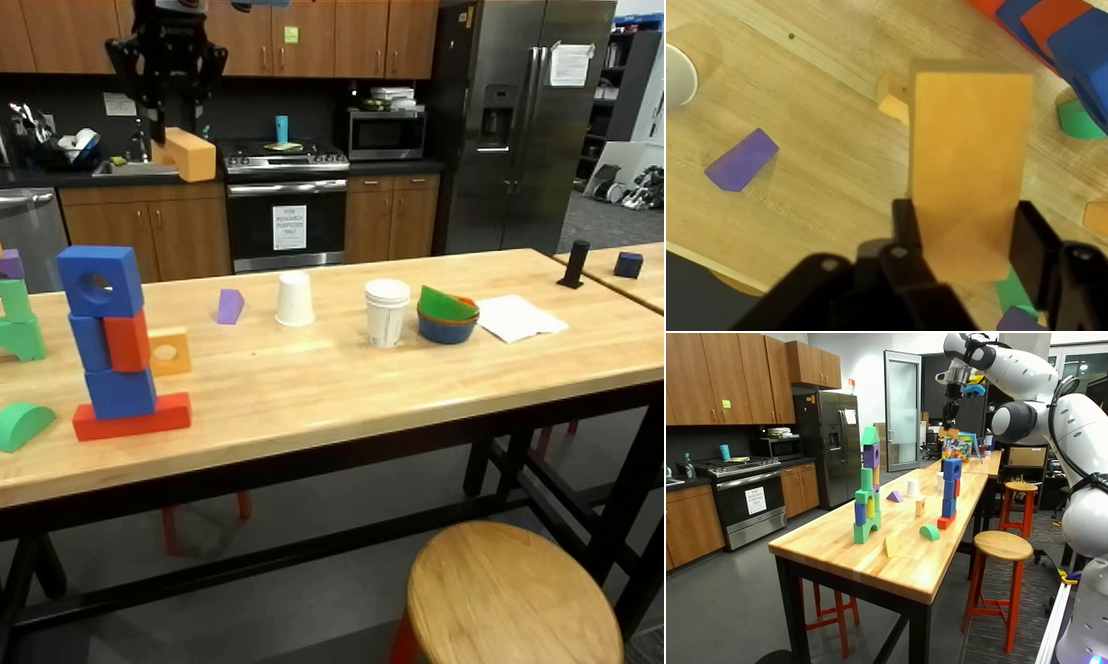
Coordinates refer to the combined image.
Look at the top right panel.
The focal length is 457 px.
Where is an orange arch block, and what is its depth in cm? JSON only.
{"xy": [971, 142], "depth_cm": 15.5}
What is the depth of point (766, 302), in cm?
10.2
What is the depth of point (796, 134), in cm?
57.7
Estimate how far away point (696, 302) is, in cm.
206.9
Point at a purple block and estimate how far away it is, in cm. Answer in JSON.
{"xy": [742, 161], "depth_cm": 56.3}
